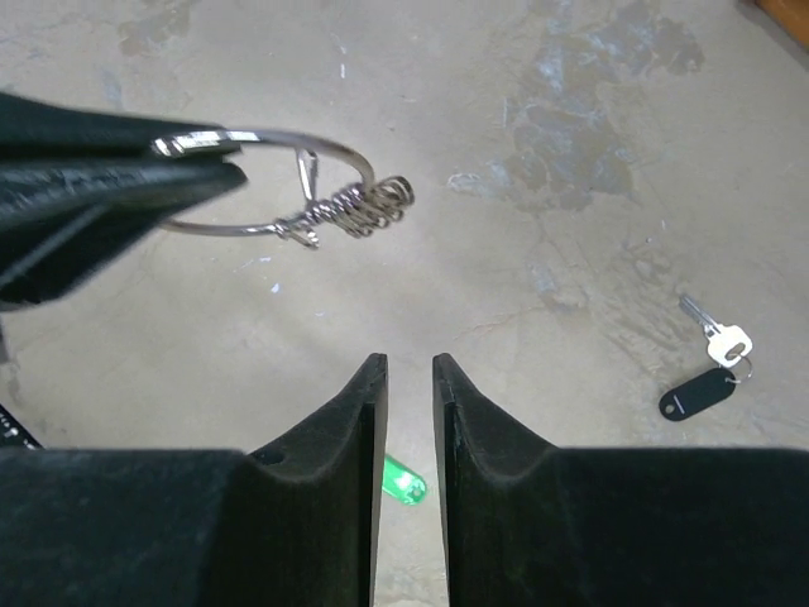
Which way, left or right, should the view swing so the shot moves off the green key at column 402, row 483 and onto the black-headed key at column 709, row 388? right
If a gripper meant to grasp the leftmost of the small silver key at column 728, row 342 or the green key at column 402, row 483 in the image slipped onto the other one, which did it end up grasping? the small silver key
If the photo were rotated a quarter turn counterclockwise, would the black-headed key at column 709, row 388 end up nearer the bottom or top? top
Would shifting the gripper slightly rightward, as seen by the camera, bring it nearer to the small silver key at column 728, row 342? yes
